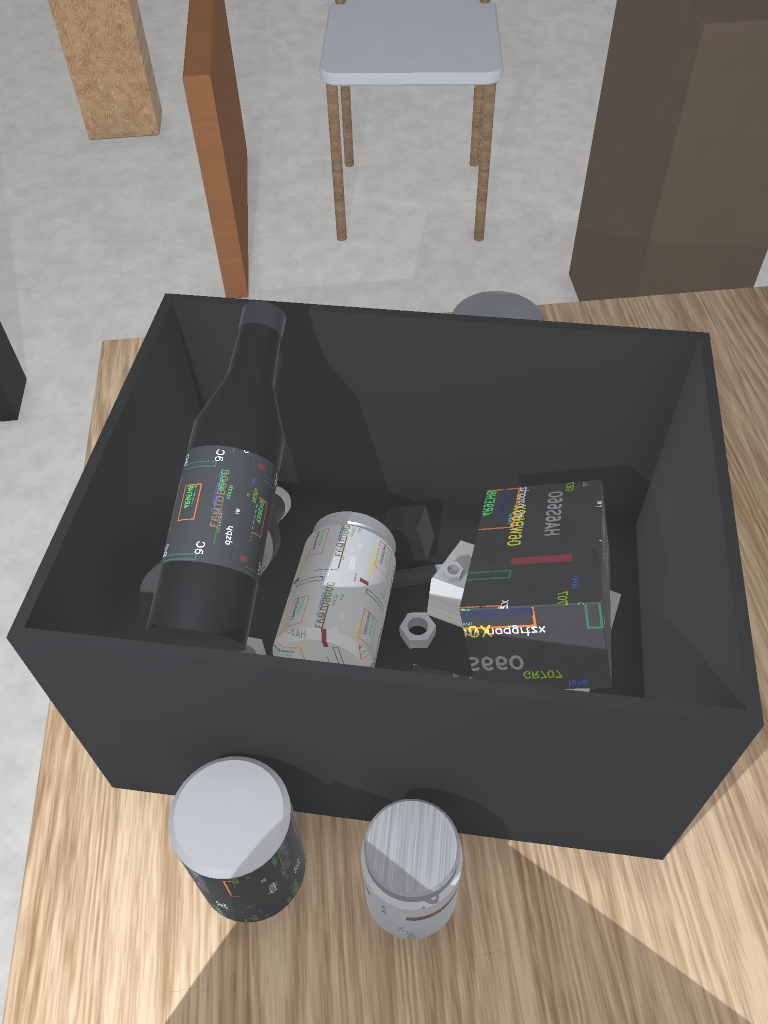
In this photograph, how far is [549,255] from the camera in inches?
93.15

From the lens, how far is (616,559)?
0.764 meters

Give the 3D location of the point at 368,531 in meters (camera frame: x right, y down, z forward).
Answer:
(-0.012, 0.015, 0.684)

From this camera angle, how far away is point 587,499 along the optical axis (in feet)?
2.068

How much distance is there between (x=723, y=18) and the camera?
142.3cm

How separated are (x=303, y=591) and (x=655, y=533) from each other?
28.6 centimetres

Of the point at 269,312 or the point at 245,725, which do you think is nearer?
the point at 245,725

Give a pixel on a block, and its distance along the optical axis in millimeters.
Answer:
(410,532), 731 millimeters

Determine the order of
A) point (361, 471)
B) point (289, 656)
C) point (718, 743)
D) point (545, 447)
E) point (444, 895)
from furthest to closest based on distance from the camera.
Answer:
point (361, 471) > point (545, 447) > point (289, 656) > point (444, 895) > point (718, 743)

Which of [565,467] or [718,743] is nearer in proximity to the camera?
[718,743]

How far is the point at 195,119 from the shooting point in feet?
6.223

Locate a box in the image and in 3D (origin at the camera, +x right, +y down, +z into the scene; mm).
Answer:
[540, 588], at (97, 48, 543)

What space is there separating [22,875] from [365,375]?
1.128 meters

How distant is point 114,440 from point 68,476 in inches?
56.18

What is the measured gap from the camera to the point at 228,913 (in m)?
0.572

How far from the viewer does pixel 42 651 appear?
0.484 meters

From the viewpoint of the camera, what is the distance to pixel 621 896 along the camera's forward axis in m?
0.595

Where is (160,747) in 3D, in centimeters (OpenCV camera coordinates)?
(-14.7, 15.4, 57.3)

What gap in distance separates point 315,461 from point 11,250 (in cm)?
203.4
